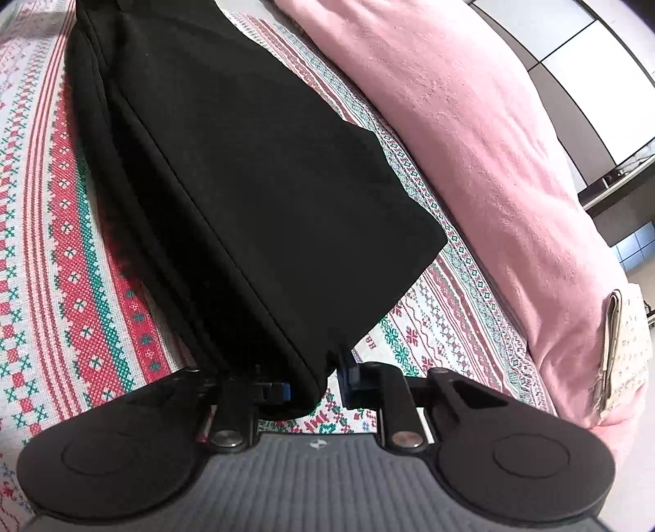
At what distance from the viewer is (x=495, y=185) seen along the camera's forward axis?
361 mm

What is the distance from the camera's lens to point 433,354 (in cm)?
25.4

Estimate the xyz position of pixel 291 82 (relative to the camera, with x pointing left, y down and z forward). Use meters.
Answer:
(0.029, -0.214, 0.277)

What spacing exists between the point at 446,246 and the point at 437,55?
322 mm

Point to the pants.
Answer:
(246, 172)

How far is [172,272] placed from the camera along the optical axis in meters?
0.141

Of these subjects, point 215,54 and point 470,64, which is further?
point 470,64

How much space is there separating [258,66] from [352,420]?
33.8cm

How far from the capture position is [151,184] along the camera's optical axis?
0.131 meters

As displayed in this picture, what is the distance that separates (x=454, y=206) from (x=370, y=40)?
0.322 meters

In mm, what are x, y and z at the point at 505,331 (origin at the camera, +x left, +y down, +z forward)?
(-258, 67, 361)

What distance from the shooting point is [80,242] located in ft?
0.406

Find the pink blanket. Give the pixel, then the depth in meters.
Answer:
[491,143], 0.363 meters

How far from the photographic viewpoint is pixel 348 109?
1.251ft

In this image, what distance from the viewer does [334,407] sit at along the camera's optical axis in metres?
0.177

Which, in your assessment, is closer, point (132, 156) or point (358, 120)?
point (132, 156)

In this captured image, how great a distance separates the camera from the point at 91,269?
0.124 metres

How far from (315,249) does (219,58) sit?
228 millimetres
